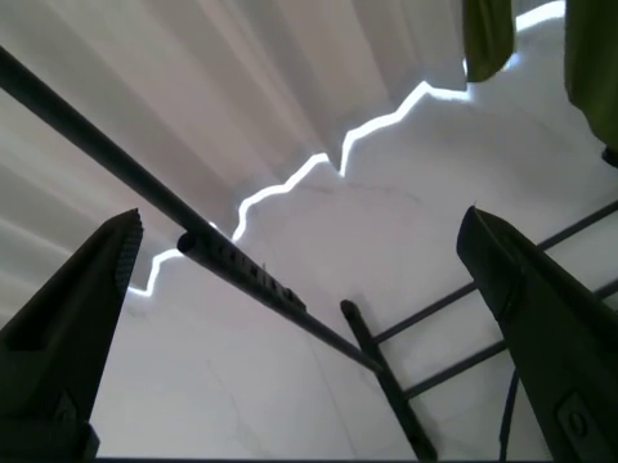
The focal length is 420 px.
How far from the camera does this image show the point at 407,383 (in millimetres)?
989

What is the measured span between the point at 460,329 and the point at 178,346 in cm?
83.0

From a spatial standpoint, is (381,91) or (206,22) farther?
(381,91)

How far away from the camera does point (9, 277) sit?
117.0 centimetres

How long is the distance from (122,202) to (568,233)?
116.0 centimetres

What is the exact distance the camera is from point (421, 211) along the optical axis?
3.856 ft

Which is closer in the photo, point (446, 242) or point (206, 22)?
point (206, 22)

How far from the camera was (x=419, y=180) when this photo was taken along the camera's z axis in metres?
1.217

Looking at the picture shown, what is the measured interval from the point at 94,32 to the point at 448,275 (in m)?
0.987

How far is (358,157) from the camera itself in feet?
4.357

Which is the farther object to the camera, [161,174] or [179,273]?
[179,273]

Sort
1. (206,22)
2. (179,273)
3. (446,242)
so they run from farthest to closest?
(179,273) → (446,242) → (206,22)

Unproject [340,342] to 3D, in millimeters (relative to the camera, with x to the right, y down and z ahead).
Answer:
(56, 201, 762)

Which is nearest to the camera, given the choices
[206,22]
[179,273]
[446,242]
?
[206,22]

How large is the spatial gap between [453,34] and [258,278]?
94.1cm

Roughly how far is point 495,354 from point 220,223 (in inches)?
33.13

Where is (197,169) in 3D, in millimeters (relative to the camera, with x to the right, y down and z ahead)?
(-331, -186, 1215)

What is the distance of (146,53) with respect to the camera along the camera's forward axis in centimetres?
91.8

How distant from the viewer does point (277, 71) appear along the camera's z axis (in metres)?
1.062

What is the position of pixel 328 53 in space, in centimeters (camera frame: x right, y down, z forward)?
(5.1, -47.1, 111.0)

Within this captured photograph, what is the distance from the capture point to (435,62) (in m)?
1.226

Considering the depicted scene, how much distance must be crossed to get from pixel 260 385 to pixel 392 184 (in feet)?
2.229

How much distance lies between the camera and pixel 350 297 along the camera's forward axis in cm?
114.7
